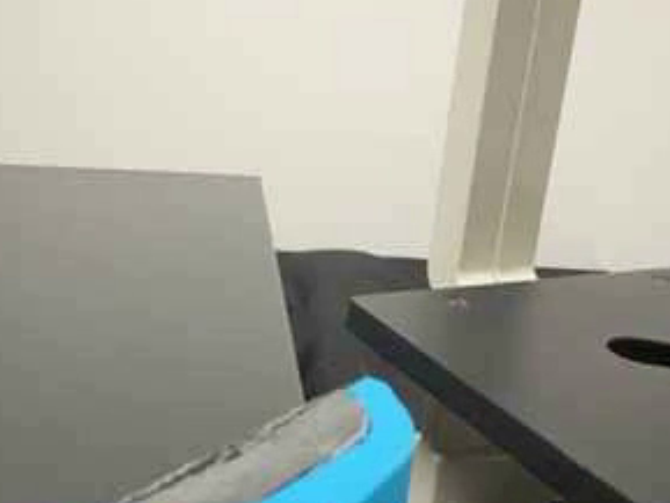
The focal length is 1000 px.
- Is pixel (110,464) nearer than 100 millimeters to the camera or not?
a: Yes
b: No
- b
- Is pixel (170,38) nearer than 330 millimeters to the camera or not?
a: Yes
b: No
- b
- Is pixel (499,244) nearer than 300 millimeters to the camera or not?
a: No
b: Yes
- a
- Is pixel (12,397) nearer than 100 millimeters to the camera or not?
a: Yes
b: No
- b
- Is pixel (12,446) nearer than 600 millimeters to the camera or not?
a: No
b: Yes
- b
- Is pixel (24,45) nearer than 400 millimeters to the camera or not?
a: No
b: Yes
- a
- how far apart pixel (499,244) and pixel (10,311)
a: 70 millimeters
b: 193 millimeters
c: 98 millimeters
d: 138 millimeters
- b
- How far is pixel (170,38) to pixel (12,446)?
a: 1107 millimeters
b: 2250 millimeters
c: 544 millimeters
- c
